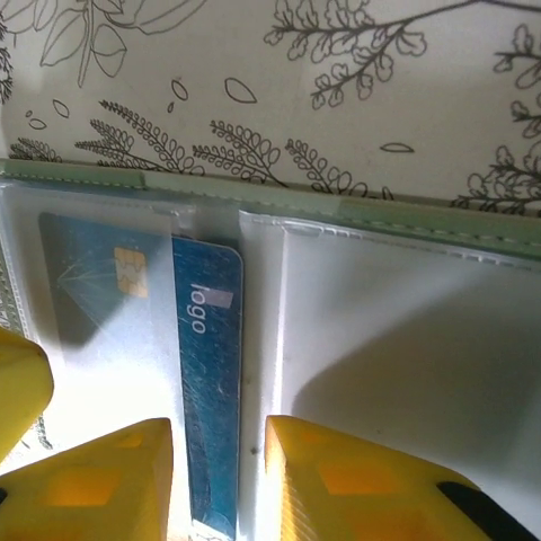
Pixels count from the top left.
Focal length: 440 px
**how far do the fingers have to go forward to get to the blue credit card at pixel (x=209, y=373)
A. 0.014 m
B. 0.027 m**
A

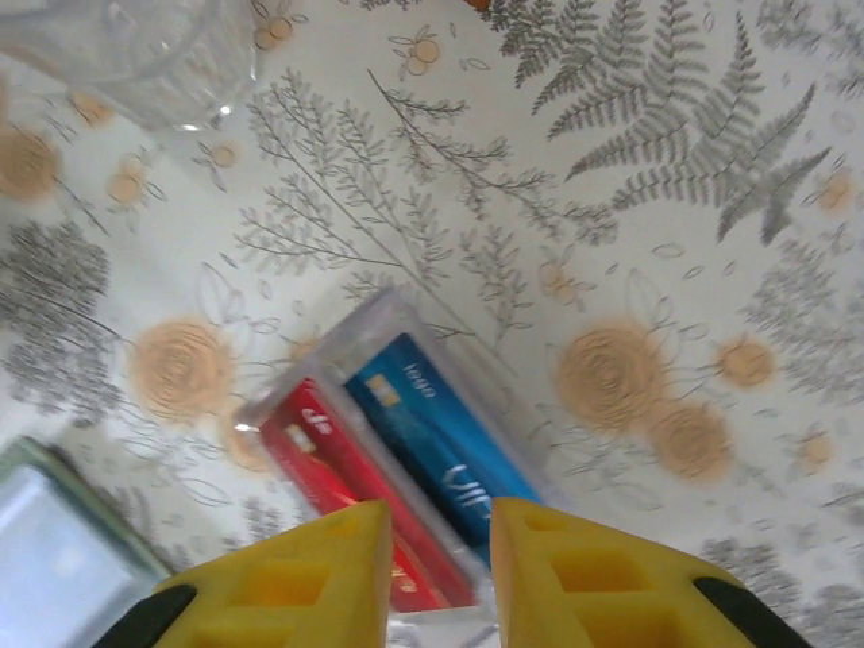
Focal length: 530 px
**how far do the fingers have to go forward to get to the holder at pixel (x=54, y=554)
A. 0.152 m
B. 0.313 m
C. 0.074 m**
C

